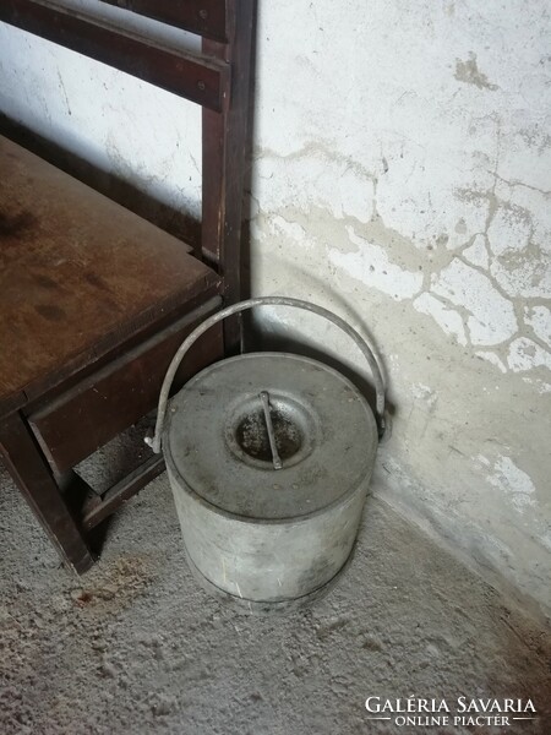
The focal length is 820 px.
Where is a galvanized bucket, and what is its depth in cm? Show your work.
Position in the image: (268, 466)
Edge pixels: (263, 610), (276, 297)
Apparent span = sqrt((276 - 263)^2 + (610 - 297)^2) = 313 px
Physical span ≈ 40.0 cm
Depth = focal length * physical span / apparent span = 820 * 40.0 / 313 = 104.8 cm
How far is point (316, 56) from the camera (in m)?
0.938
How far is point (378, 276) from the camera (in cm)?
104.6
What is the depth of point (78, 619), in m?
1.177
